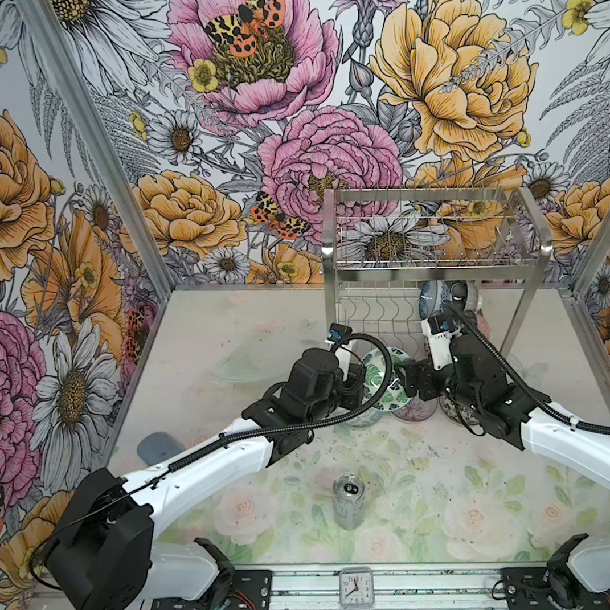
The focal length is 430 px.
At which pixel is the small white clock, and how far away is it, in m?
(356, 585), 0.743 m
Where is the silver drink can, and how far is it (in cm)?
(348, 488), 72.8 cm
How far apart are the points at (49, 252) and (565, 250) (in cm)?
120.7
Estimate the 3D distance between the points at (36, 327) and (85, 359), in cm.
15.5
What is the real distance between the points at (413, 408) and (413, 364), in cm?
25.6
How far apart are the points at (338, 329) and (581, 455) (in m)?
0.39
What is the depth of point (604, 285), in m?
1.17
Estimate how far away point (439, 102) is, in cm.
89.1
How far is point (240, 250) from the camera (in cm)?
116.7
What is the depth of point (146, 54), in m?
0.81
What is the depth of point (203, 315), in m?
1.16
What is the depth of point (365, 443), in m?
0.93
